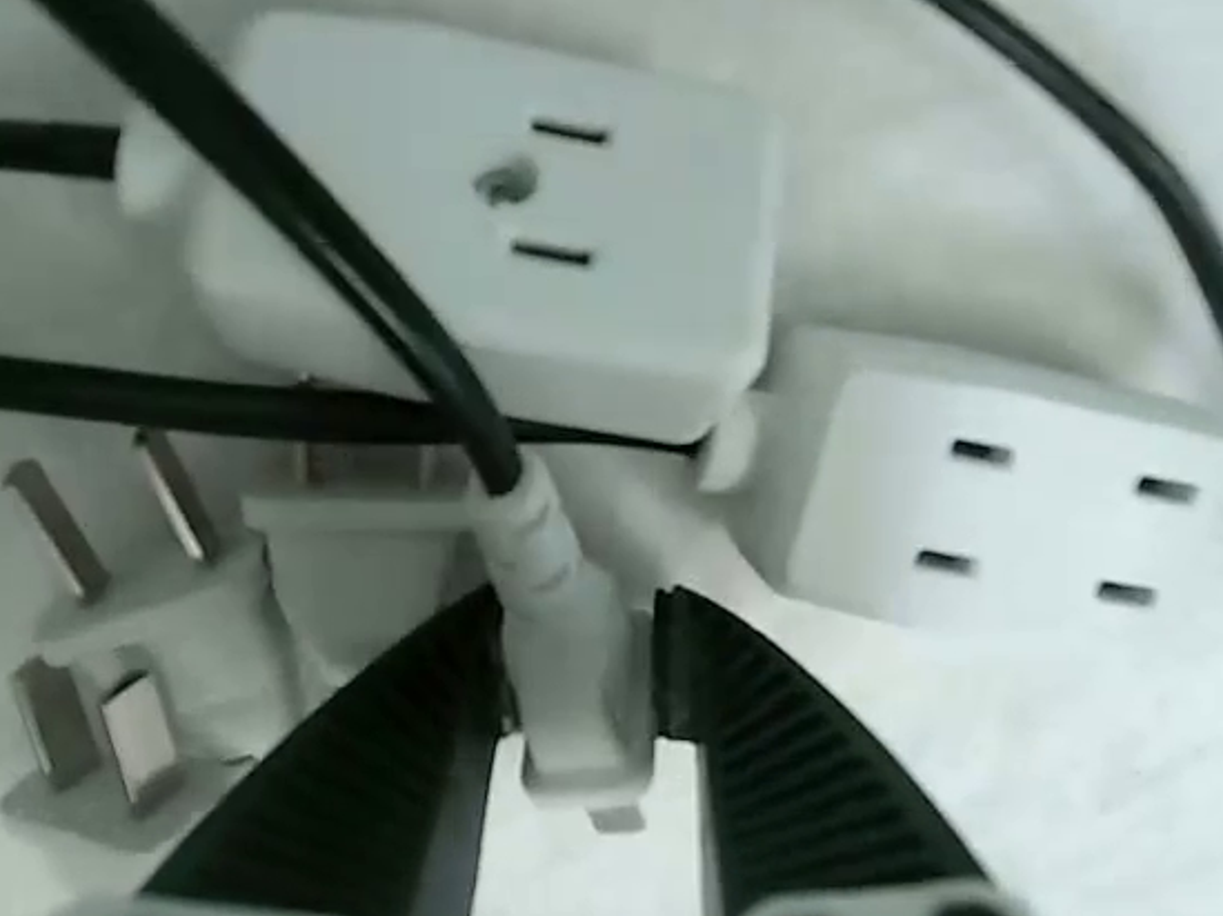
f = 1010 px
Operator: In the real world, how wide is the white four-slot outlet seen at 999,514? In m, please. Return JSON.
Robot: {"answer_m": 0.029}
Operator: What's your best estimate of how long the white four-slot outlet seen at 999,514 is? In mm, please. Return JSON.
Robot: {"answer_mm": 47}
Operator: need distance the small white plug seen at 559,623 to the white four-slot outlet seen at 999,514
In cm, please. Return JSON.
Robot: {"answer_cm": 4.8}
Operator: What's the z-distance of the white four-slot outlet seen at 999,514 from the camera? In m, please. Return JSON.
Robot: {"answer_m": 0.108}
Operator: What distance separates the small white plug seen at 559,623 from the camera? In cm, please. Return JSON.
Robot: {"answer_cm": 10.6}
